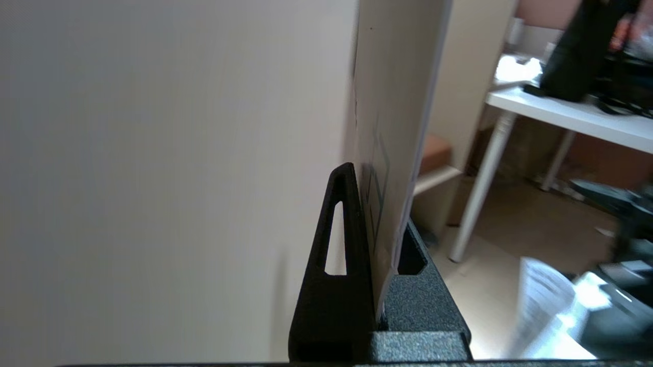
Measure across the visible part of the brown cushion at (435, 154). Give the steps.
Real span ~ 12.7 cm
Edges: (433, 170), (439, 137)
Span in pixels = sqrt((439 - 433)**2 + (170 - 137)**2) = 34 px
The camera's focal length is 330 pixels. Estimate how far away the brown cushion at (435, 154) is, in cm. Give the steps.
Depth = focal length * real span / span in pixels = 330 * 12.7 / 34 = 123.3 cm
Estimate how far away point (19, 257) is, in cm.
33.0
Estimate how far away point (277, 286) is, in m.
0.656
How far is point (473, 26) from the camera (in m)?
0.992
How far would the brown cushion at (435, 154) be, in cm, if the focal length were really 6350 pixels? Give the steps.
Depth = focal length * real span / span in pixels = 6350 * 12.7 / 34 = 2371.9 cm
